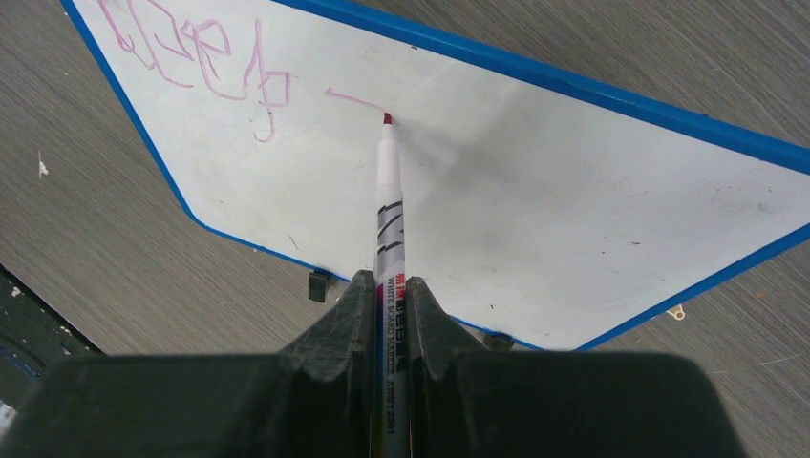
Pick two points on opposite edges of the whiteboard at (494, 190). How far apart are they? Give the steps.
Actual size ≈ 30.0 cm
Edge pixels: (100, 64), (741, 270)
Size in pixels = √((741 − 100)² + (270 − 64)²) = 673 px
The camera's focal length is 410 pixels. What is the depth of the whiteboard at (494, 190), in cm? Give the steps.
Distance = focal length × actual size ÷ size in pixels = 410 × 30.0 ÷ 673 = 18.3 cm
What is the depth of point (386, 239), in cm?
13.5
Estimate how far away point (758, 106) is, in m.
0.283
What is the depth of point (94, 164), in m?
0.344
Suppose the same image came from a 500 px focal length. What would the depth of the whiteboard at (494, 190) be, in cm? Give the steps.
Distance = focal length × actual size ÷ size in pixels = 500 × 30.0 ÷ 673 = 22.3 cm
